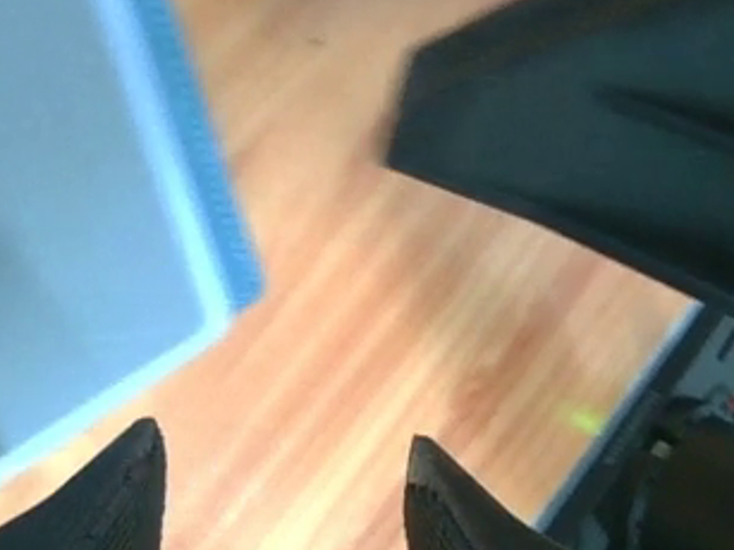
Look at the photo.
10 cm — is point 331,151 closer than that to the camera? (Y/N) N
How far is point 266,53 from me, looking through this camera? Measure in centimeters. 21.6 cm from the camera.
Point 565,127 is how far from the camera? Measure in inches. 6.5 in, roughly.
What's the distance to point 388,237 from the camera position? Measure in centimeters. Roughly 25.8 cm.
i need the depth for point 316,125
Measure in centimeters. That's 23.1 cm.
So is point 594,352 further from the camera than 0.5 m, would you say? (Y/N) N
